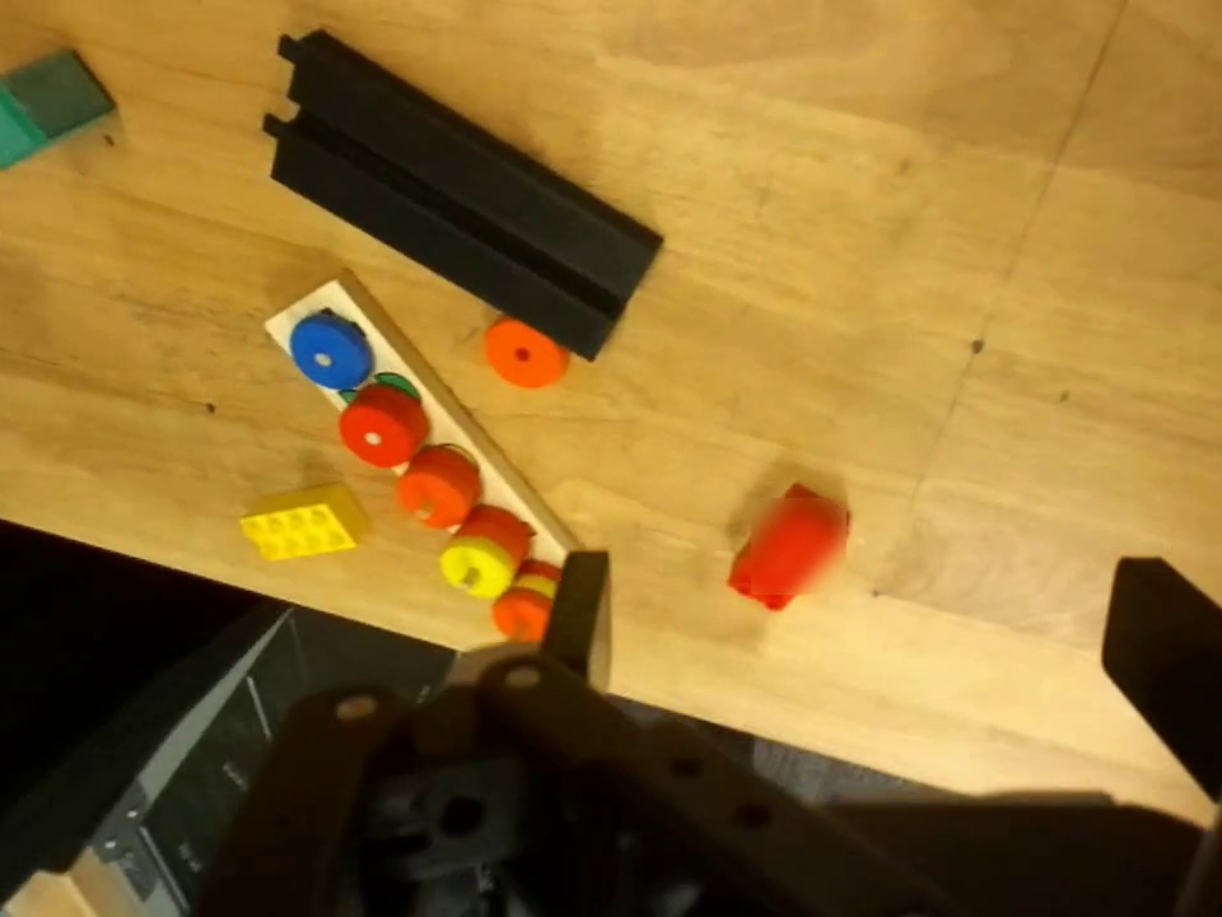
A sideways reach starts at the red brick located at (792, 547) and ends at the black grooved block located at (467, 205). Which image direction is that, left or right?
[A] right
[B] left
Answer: B
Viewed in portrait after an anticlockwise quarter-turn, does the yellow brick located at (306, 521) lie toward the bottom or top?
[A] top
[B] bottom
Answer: B
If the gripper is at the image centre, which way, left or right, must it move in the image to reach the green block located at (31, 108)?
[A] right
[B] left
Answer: B
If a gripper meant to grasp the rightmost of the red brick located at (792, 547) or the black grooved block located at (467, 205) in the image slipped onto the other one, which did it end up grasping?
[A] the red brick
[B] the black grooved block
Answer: B
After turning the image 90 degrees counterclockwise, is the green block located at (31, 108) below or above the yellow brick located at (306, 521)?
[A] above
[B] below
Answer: B
